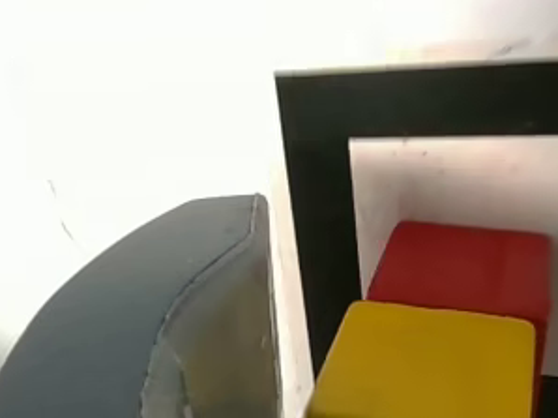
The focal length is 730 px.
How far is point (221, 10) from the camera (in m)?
0.186
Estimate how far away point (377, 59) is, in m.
0.179
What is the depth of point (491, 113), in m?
0.176
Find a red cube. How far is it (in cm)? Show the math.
Position in the image: (450, 268)
Edges: (367, 294), (547, 320)
Size in the image = √((547 - 367)² + (320 - 294)²) = 182 px
Real size ≈ 3.9 cm
Distance from the camera = focal length × real size / size in the image = 730 × 3.9 / 182 = 15.6 cm
